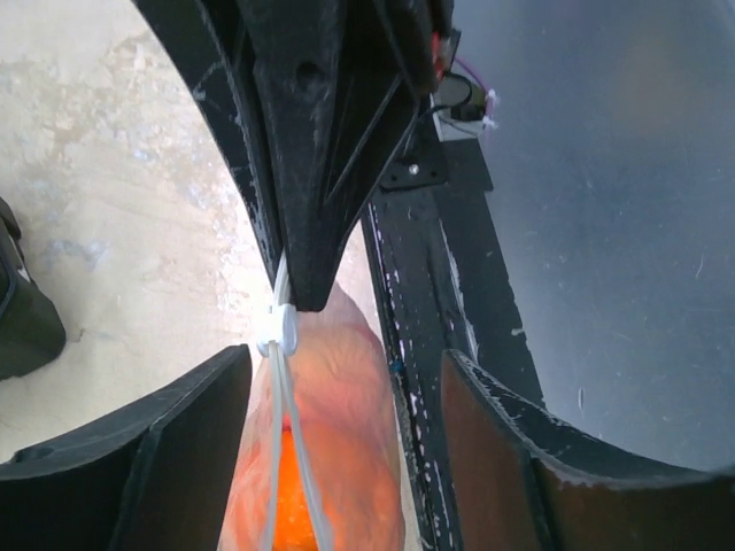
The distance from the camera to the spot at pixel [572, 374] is 42.3 centimetres.
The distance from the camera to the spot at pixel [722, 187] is 51.1 centimetres.
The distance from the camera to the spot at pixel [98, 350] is 41.4 centimetres.
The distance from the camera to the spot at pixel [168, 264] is 44.9 centimetres.
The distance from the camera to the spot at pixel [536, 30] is 58.8 centimetres.
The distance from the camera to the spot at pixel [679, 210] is 49.6 centimetres.
